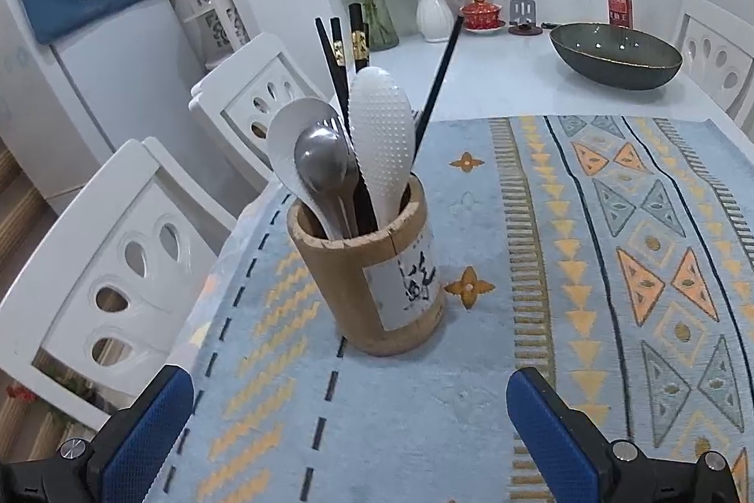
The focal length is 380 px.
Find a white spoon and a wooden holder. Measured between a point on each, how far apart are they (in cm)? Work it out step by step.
White spoon: at (379, 110), depth ≈ 20.1 cm
Wooden holder: at (379, 284), depth ≈ 23.2 cm
Offset across the image ≈ 10.0 cm
Depth offset = 23.2 − 20.1 = 3.1 cm
Distance = √(offset across the image² + depth offset²) = √(10.0² + 3.1²) = 10.5 cm
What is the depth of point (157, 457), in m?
0.080
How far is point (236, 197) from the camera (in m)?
1.313
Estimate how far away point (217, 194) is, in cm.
121.0
